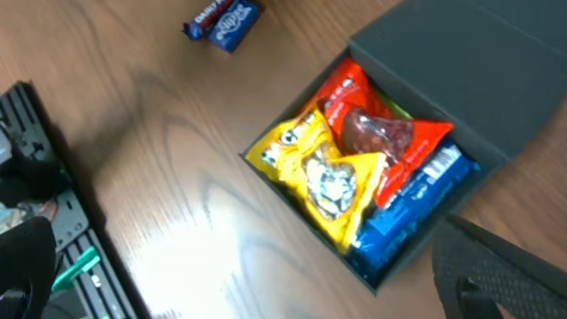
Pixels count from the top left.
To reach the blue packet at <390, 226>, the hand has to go right.
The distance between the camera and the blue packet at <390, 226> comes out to 16 inches.
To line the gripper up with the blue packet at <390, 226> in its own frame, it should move 6 inches right and 8 inches down.
